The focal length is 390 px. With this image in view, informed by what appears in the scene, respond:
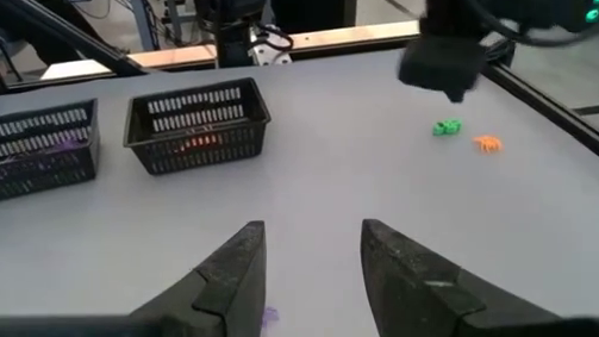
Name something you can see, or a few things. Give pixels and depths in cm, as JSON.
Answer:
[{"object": "spider", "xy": [487, 144], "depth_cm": 44.8}, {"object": "green trinket", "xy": [444, 128], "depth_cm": 47.0}]

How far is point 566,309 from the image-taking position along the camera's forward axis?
0.953 ft

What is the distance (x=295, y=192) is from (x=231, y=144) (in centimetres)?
9.0

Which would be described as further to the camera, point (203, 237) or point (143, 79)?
point (143, 79)

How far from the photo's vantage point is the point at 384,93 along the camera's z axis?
0.55 meters

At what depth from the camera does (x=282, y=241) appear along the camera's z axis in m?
0.35

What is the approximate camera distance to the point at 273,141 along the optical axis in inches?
18.40

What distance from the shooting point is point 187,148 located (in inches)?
16.04

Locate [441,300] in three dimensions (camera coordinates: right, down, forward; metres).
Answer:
(0.023, 0.022, 0.065)

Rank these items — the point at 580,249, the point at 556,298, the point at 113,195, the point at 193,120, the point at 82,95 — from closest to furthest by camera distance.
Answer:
the point at 556,298 < the point at 580,249 < the point at 113,195 < the point at 193,120 < the point at 82,95

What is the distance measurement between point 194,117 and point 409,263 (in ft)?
1.48

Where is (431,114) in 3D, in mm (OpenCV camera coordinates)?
(167, -68, 504)

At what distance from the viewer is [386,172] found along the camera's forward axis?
41.8 cm

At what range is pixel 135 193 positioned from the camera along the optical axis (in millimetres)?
399

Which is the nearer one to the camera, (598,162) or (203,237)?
(203,237)

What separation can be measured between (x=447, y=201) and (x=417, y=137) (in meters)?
0.11

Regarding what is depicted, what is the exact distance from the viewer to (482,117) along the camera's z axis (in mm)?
496

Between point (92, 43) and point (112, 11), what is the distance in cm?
172.6
